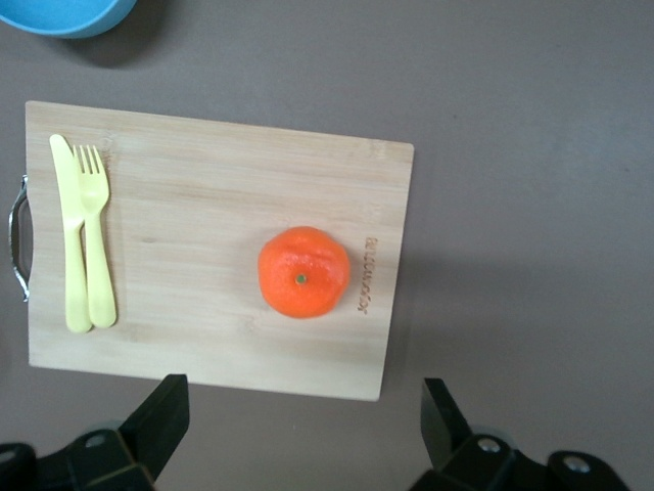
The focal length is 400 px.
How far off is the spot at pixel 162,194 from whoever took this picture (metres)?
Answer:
0.345
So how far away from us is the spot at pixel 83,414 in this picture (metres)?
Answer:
0.387
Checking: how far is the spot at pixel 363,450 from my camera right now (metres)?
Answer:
0.399
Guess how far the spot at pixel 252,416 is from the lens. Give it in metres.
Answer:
0.390
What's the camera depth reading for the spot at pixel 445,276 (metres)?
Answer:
0.373
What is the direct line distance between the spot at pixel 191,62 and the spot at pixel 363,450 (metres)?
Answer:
0.399
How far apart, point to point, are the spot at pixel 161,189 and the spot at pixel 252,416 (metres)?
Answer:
0.233
